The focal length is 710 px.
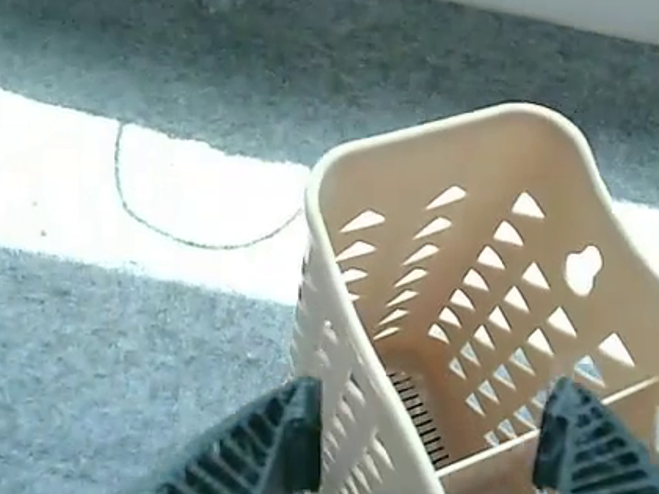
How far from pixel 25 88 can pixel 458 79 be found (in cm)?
23.1

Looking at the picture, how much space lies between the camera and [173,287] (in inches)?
12.49

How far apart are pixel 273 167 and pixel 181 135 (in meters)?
0.049

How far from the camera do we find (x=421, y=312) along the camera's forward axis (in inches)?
10.17

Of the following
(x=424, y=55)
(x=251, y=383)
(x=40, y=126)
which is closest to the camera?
(x=251, y=383)

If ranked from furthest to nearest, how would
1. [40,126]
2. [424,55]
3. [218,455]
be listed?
[424,55] > [40,126] > [218,455]

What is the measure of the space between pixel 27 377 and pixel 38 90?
152mm

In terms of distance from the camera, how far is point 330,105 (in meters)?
0.385

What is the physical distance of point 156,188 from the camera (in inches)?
13.49

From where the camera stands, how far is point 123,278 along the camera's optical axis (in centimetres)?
31.7

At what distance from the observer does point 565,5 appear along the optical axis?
1.433ft

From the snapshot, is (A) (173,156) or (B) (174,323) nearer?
(B) (174,323)

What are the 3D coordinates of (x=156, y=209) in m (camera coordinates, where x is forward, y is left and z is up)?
(0.337, 0.081, 0.018)

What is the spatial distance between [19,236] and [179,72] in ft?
0.398

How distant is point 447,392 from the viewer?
0.884 ft

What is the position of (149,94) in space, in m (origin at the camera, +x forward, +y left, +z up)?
(0.372, 0.092, 0.078)

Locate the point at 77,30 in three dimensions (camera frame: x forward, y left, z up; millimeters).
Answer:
(388, 133, 115)

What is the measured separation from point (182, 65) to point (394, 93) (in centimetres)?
11.6

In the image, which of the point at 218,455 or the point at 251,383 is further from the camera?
the point at 251,383

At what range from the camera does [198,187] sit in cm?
34.7

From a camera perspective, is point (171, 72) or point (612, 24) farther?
point (612, 24)

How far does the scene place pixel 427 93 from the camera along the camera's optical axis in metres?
0.400

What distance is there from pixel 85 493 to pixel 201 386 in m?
0.058
